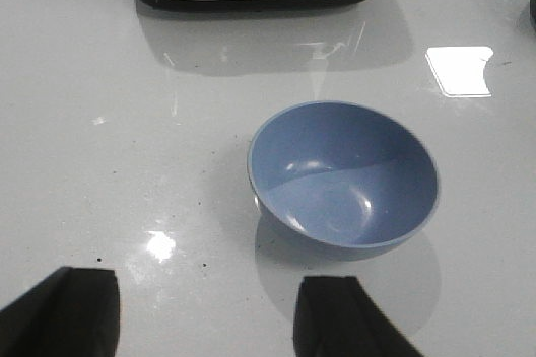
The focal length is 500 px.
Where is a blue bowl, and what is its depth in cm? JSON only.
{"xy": [340, 175], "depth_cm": 41.2}
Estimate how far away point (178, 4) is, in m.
0.533
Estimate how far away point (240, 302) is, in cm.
35.1
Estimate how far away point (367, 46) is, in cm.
52.8
